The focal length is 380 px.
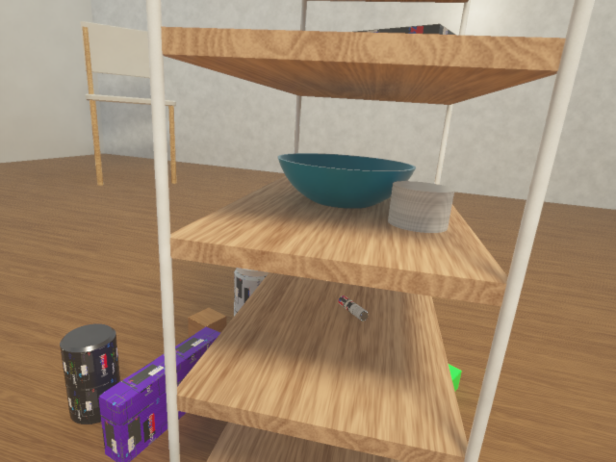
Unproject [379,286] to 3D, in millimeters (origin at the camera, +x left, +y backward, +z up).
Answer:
(-53, -277, -41)

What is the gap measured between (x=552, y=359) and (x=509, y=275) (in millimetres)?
635

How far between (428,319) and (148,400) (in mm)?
380

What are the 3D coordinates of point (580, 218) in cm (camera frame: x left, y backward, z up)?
(-145.8, -200.8, 6.4)

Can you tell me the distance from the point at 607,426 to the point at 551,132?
59.4 cm

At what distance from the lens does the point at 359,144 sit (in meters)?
2.669

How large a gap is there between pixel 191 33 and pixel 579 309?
3.608 feet

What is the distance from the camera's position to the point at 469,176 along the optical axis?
8.283 feet

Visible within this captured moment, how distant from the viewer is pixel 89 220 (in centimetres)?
139.9

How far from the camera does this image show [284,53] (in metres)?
0.247

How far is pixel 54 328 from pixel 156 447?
388 mm

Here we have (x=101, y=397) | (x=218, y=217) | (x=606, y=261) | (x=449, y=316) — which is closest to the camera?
(x=218, y=217)

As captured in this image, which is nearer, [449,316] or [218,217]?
[218,217]

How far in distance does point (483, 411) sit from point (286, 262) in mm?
186

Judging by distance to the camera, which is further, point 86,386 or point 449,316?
point 449,316

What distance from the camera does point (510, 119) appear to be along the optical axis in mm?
2371

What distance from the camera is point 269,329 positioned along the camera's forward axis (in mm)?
463

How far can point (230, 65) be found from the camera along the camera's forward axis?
0.304 metres

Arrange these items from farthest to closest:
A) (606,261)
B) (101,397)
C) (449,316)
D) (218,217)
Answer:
(606,261) > (449,316) > (101,397) > (218,217)

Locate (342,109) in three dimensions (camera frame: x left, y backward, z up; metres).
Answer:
(-0.240, -2.638, 0.855)

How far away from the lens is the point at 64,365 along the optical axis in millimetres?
492

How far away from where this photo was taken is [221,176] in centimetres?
253.9

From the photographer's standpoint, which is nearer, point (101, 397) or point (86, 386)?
point (101, 397)
